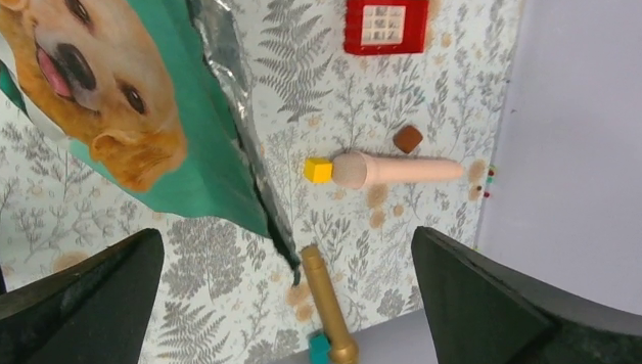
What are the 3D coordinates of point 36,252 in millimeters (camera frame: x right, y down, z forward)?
(-294, 72, 434)

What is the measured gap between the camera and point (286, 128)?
53.5 centimetres

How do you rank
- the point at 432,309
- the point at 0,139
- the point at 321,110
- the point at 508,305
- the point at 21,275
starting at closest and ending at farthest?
1. the point at 508,305
2. the point at 432,309
3. the point at 0,139
4. the point at 21,275
5. the point at 321,110

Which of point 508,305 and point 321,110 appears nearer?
point 508,305

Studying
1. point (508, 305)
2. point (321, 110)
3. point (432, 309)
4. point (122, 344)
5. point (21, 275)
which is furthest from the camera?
point (321, 110)

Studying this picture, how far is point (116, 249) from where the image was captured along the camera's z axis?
0.375 ft

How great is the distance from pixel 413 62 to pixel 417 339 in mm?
473

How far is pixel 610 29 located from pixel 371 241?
42.4 centimetres

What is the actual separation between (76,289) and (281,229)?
1.89 inches

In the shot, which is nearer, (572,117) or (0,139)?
(0,139)

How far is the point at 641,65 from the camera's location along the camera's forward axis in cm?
57.3

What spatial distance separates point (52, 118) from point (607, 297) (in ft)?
2.401

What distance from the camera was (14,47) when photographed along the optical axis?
0.197 meters

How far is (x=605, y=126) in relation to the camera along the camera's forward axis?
0.621m

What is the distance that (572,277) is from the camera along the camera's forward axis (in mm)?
699

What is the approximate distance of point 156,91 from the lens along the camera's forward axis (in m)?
0.158

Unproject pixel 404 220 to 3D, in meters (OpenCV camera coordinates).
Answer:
(0.128, 0.060, 0.701)

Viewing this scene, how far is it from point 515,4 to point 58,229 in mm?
670

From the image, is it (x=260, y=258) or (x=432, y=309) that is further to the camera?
(x=260, y=258)

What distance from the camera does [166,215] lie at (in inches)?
19.39

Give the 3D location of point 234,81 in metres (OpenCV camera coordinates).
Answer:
(-0.019, -0.022, 0.096)

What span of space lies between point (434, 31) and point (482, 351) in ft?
1.855

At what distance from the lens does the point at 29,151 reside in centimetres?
39.9
